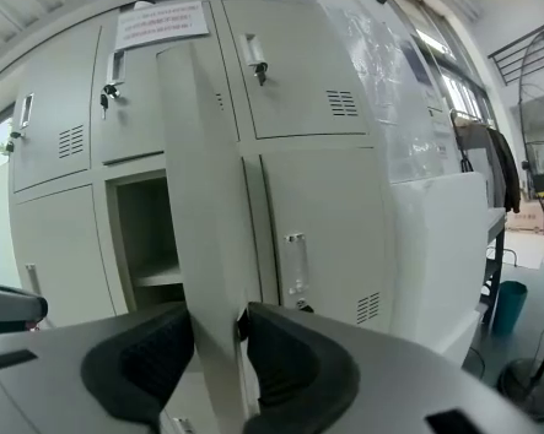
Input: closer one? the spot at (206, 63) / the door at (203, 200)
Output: the door at (203, 200)
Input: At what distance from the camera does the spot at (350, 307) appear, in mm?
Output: approximately 382 mm
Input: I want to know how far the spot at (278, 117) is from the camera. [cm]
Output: approximately 33.4 cm
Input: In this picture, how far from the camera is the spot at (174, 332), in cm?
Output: approximately 7.0 cm
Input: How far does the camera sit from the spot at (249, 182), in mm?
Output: approximately 319 mm
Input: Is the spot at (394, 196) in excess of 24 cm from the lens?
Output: yes
